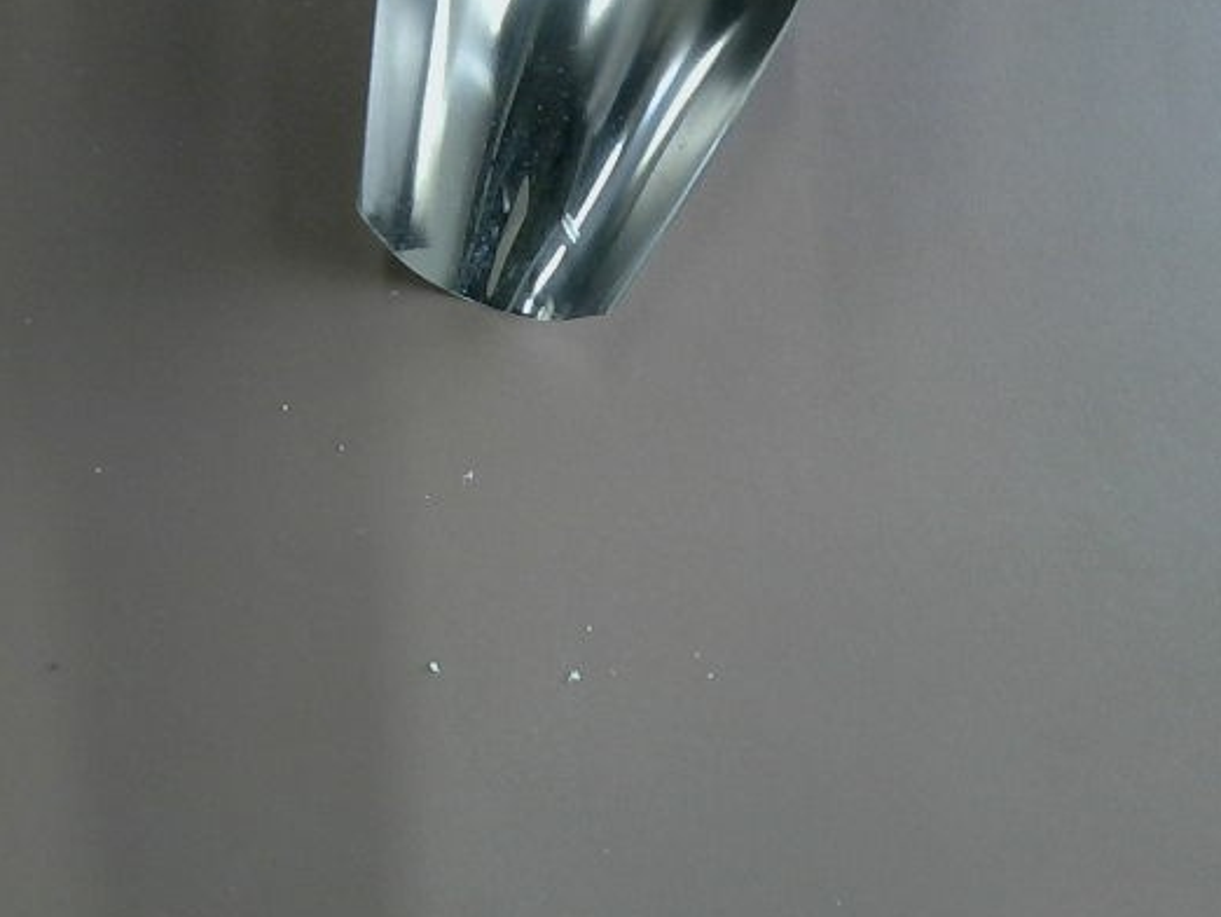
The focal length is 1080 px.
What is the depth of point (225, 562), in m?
0.30
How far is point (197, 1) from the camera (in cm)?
28.1
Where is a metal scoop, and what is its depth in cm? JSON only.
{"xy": [585, 3], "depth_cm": 26.0}
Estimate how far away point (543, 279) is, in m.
0.27
